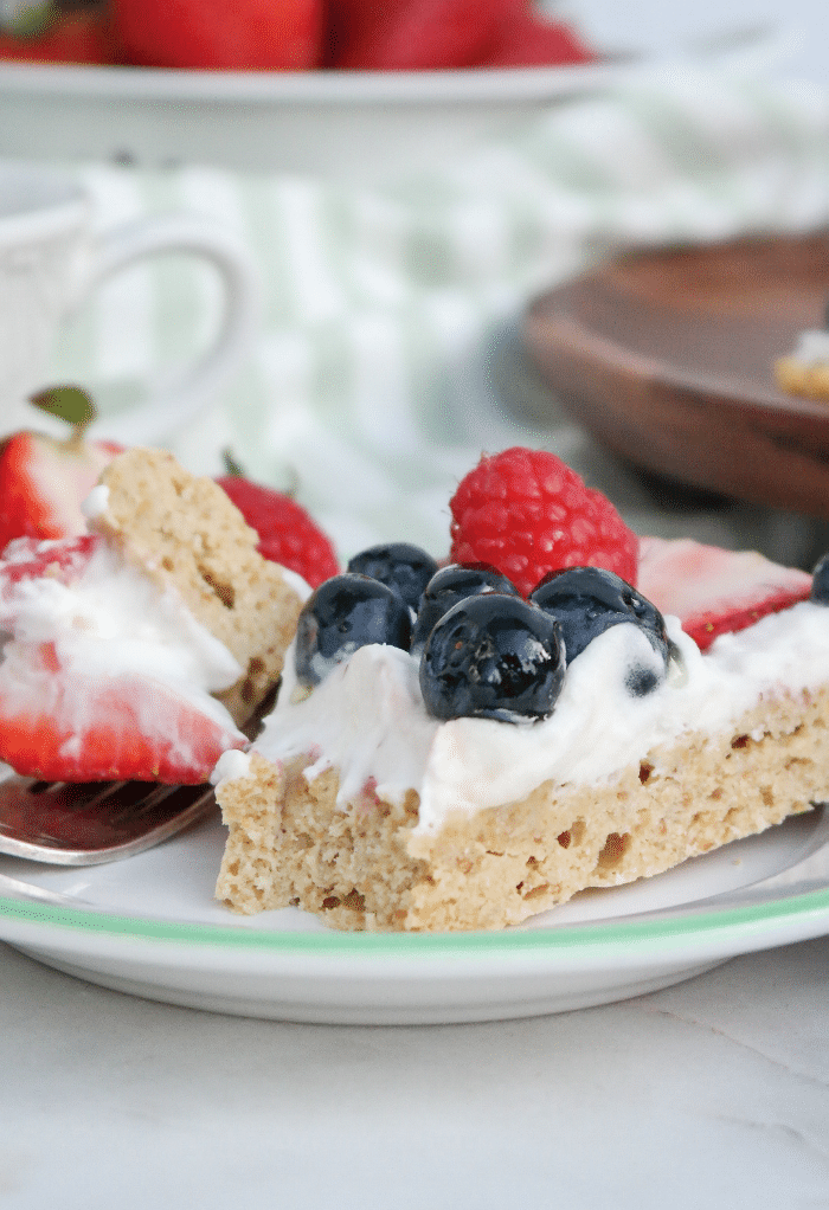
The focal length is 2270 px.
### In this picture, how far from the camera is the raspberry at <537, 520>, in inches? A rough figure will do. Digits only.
11

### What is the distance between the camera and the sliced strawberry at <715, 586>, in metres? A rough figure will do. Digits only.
0.28

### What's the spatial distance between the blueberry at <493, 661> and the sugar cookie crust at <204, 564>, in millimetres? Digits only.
55

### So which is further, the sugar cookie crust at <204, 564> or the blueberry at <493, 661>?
sugar cookie crust

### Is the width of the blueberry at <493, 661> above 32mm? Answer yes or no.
no

